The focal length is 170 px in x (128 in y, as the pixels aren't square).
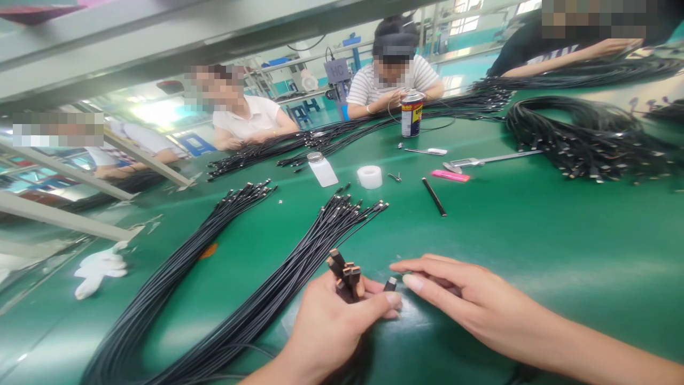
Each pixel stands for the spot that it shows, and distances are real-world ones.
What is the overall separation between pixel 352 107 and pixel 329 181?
762 millimetres

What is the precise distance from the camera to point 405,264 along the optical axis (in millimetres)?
203

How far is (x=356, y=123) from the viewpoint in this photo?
887 millimetres

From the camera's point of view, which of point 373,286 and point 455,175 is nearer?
point 373,286

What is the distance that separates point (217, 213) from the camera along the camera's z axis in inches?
18.93

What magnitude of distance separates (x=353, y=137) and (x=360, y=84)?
508mm

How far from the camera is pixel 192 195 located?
0.68 meters

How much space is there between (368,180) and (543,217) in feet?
1.10

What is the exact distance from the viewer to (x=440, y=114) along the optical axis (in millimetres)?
781

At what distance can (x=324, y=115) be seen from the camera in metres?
5.12

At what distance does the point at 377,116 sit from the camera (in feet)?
3.04

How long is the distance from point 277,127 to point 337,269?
46.17 inches

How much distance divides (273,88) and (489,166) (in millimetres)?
3798

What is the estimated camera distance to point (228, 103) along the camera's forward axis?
0.83 m

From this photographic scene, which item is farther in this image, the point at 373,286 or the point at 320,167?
the point at 320,167

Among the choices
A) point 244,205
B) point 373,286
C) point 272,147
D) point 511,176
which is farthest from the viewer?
point 272,147

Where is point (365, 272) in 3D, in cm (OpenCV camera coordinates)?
(3.5, 17.8, 28.9)

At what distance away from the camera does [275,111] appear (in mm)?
1013

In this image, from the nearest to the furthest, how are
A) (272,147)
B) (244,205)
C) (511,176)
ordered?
(511,176)
(244,205)
(272,147)

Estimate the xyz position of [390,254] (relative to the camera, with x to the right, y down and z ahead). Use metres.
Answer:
(0.082, 0.144, 0.303)

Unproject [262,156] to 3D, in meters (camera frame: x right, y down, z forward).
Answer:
(-0.388, -0.236, 0.803)

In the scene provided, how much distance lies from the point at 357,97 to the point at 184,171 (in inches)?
44.52
